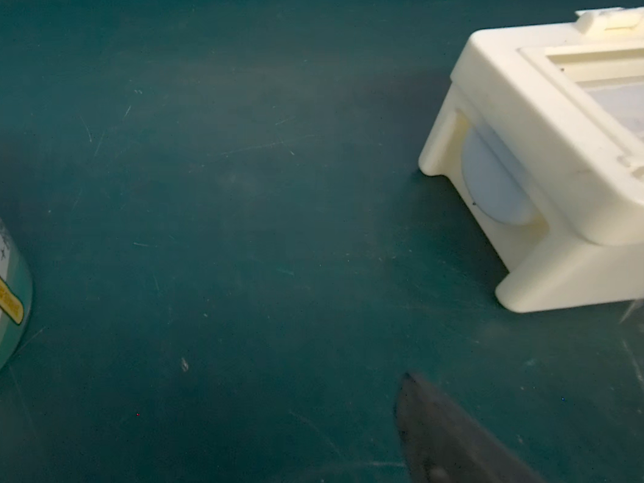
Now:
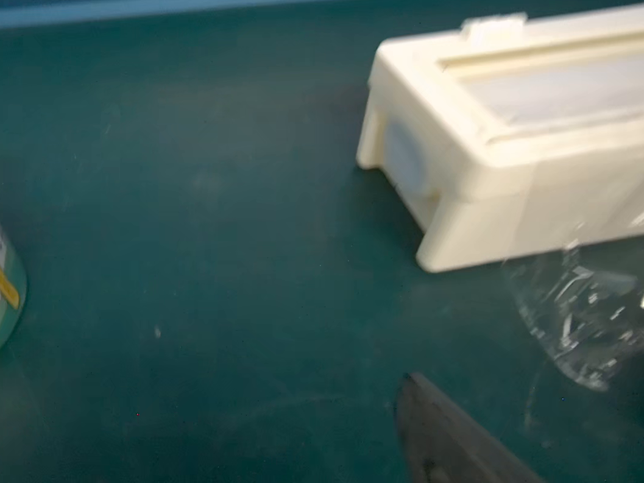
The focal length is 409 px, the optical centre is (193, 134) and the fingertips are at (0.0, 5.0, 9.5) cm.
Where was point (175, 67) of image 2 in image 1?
[205, 40]
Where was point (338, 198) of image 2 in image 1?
[395, 210]
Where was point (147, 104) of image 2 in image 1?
[173, 82]
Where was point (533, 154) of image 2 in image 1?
out of view
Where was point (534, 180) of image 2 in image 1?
out of view
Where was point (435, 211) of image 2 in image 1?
[536, 245]
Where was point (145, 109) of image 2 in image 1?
[171, 87]
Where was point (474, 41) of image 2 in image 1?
[594, 36]
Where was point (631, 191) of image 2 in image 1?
out of view
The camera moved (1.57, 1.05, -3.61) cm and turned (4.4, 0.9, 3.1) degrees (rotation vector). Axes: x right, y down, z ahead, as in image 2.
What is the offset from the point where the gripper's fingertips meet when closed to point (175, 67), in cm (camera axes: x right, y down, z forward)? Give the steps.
Match in image 1: (205, 40)
Lens distortion: small
Without the rotation = (205, 40) rotated by (-4.4, -0.9, -3.1) degrees = (194, 72)
Parallax in x = 194 - 175 = 19 px
Pixels from centre = 194 - 193 = 1 px
Depth = (focal length × move right - pixels from centre × move ahead) / parallax = (409 × 1.57 - 1 × (-3.61)) / 19 = (642.13 - (-3.61)) / 19 = 645.74 / 19 = 34.0 cm
Right of the camera ≈ -1.5 cm
Down from the camera ≈ -5.2 cm
From the fingertips = (right, down, depth) - fingertips = (-1.5, -5.2, 34.0) - (0.0, 5.0, 9.5) = (-1.5, -10.2, 24.5) cm
Between the fingers? no
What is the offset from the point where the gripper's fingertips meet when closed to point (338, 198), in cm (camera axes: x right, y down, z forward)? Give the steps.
Match in image 1: (395, 210)
Lens distortion: small
Without the rotation = (395, 210) rotated by (-4.4, -0.9, -3.1) degrees = (395, 231)
Parallax in x = 395 - 338 = 57 px
Pixels from centre = 395 - 193 = 202 px
Depth = (focal length × move right - pixels from centre × move ahead) / parallax = (409 × 1.57 - 202 × (-3.61)) / 57 = (642.13 - (-729.22)) / 57 = 1371.35 / 57 = 24.1 cm
Right of the camera ≈ 8.5 cm
Down from the camera ≈ 3.5 cm
From the fingertips = (right, down, depth) - fingertips = (8.5, 3.5, 24.1) - (0.0, 5.0, 9.5) = (8.5, -1.5, 14.6) cm
Between the fingers? no
